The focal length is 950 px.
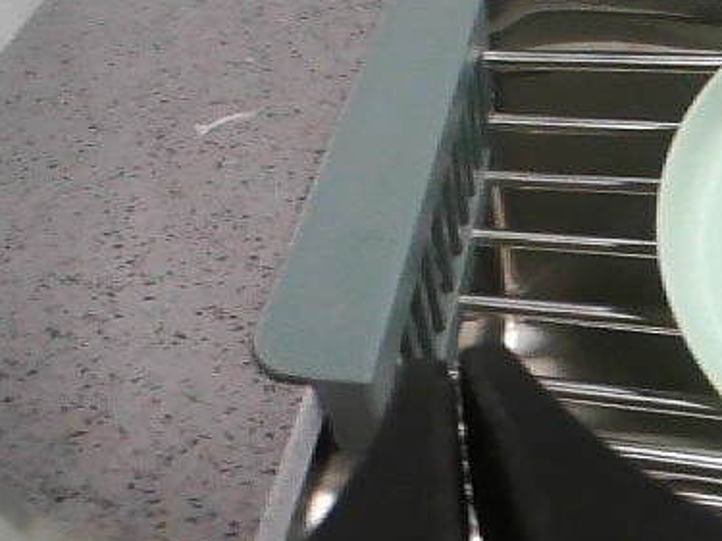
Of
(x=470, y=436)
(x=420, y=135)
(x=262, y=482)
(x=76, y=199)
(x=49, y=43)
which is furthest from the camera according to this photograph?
(x=49, y=43)

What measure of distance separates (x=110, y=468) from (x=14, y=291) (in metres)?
0.083

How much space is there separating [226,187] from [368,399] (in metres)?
0.122

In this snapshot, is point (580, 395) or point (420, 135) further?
point (580, 395)

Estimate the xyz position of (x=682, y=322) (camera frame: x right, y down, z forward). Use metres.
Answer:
(0.099, 0.016, 0.291)

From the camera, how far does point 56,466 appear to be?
0.882 feet

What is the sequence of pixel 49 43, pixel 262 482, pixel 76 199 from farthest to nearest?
1. pixel 49 43
2. pixel 76 199
3. pixel 262 482

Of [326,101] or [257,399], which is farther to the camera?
[326,101]

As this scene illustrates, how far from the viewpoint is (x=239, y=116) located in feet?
1.190

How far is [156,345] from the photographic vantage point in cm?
29.2

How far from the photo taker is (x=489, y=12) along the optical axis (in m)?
0.409

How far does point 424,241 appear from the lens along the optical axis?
280 millimetres

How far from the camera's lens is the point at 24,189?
0.350 metres

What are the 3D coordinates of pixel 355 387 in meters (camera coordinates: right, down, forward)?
(-0.001, 0.030, 0.241)

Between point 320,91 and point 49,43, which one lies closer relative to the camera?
point 320,91

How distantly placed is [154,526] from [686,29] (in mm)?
282

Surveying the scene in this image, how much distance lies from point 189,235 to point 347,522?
0.791ft

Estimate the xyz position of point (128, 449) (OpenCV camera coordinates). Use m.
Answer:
(-0.064, 0.049, 0.268)

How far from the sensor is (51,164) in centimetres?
35.8

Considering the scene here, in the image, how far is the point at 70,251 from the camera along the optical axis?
32.5 centimetres

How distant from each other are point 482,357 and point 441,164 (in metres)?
0.190

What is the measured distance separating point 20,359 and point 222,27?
17.6 cm

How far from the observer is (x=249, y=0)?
41.8 cm
